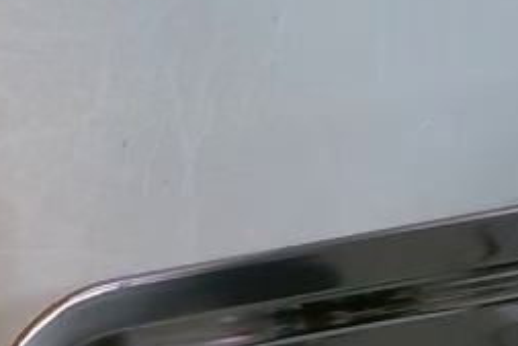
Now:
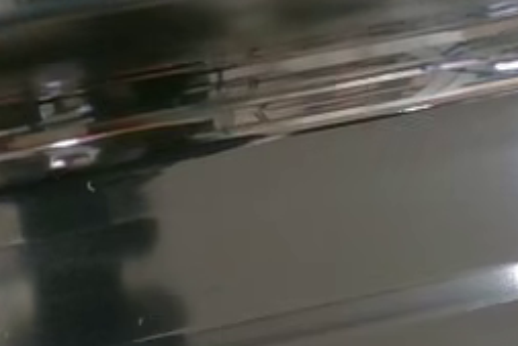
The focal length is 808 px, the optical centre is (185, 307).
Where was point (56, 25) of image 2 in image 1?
[497, 263]
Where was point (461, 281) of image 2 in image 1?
out of view
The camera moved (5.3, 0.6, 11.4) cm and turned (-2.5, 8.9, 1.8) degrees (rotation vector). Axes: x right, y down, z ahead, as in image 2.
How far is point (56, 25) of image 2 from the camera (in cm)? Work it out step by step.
Same point in image 1: (497, 263)
Lens distortion: small
Corrected for the turn = (497, 263) rotated by (2.5, -8.9, -1.8) degrees = (359, 223)
Disparity in x = 359 - 56 = 303 px
Pixels from centre = 359 - 185 = 174 px
Depth = (focal length * move right - pixels from centre * move ahead) / disparity = (808 * 5.3 - 174 * 11.4) / 303 = (4282.4 - 1983.6) / 303 = 2298.8 / 303 = 7.6 cm
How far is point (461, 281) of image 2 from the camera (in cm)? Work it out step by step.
Same point in image 1: out of view, so can't triangulate
Estimated depth ~ 11.5 cm
